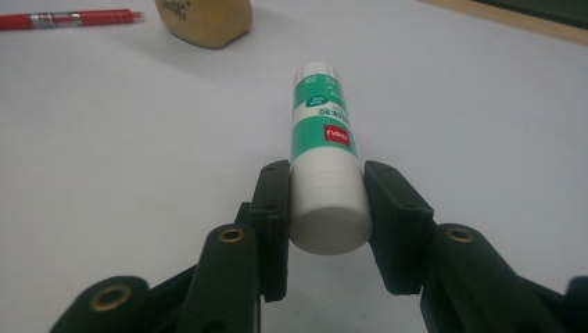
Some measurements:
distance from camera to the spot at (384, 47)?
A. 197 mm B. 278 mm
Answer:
B
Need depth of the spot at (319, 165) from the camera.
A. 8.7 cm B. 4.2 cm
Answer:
A
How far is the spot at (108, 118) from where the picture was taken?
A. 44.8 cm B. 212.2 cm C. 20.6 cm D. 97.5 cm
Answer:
C
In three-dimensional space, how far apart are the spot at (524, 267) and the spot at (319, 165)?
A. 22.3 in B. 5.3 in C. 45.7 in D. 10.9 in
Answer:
B
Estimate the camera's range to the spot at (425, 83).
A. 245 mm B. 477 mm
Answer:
A
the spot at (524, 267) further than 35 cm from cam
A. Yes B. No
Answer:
B
